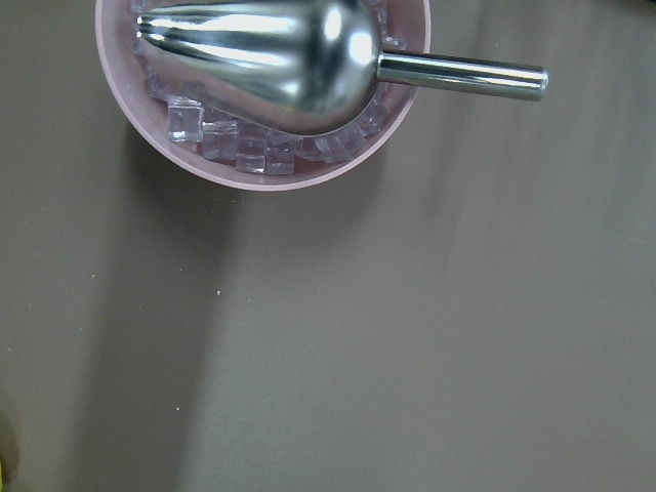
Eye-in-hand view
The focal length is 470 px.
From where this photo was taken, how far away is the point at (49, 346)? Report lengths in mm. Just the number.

370

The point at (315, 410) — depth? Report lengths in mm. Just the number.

386

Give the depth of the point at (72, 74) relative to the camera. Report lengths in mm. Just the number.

366

